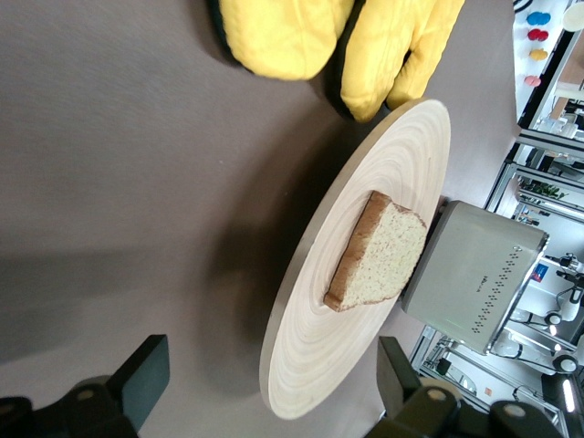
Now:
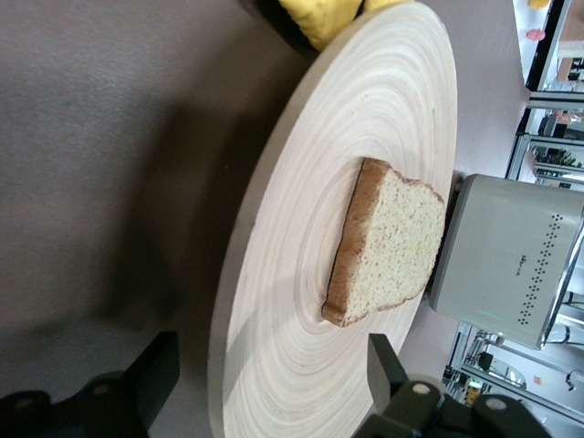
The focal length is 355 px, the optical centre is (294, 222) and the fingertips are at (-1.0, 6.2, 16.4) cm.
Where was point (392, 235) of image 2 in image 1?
[384, 249]
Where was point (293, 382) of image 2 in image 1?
[298, 347]
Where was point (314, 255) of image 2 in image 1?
[327, 258]
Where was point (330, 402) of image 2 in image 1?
[318, 367]
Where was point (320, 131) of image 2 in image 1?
[351, 178]
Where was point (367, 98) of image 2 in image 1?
[384, 152]
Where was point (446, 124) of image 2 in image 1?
[438, 169]
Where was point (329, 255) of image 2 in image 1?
[337, 258]
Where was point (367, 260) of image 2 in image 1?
[363, 265]
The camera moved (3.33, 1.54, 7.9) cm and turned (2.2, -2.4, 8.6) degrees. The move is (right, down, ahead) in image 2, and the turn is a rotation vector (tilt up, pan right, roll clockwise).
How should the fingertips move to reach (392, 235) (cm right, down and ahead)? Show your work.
Same point in image 1: (384, 249)
Lens distortion: small
Corrected for the turn = (384, 249) rotated by (-2.2, 2.4, -8.6) degrees = (404, 248)
Shift in y = 248 − 235 = 13 px
Pixels from centre = 248 − 222 = 26 px
Depth = (focal length × move down − pixels from centre × move ahead) ÷ shift = (355 × 1.54 − 26 × 7.9) ÷ 13 = (546.7 − 205.4) ÷ 13 = 341.3 ÷ 13 = 26.3 cm
Right of the camera = (x − centre x) × depth ÷ focal length = (392 − 294) × 26.3 ÷ 355 = 7.3 cm
Down from the camera = (y − centre y) × depth ÷ focal length = (235 − 222) × 26.3 ÷ 355 = 1.0 cm
From the fingertips = (right, down, depth) − fingertips = (7.3, 1.0, 26.3) − (-1.0, 6.2, 16.4) = (8.3, -5.2, 9.9) cm
Would the fingertips close on that exact spot? no
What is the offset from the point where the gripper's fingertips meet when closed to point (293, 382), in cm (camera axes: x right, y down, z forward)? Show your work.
Same point in image 1: (298, 347)
Lens distortion: small
Corrected for the turn = (298, 347) rotated by (-2.2, 2.4, -8.6) degrees = (333, 360)
Shift in x = 333 − 293 = 40 px
Pixels from centre = 333 − 294 = 39 px
Depth = (focal length × move right − pixels from centre × move ahead) ÷ shift = (355 × 3.33 − 39 × 7.9) ÷ 40 = (1182.15 − 308.1) ÷ 40 = 874.05 ÷ 40 = 21.9 cm
Right of the camera = (x − centre x) × depth ÷ focal length = (293 − 294) × 21.9 ÷ 355 = -0.1 cm
Down from the camera = (y − centre y) × depth ÷ focal length = (382 − 222) × 21.9 ÷ 355 = 9.9 cm
From the fingertips = (right, down, depth) − fingertips = (-0.1, 9.9, 21.9) − (-1.0, 6.2, 16.4) = (0.9, 3.7, 5.5) cm
Would the fingertips close on that exact spot? no
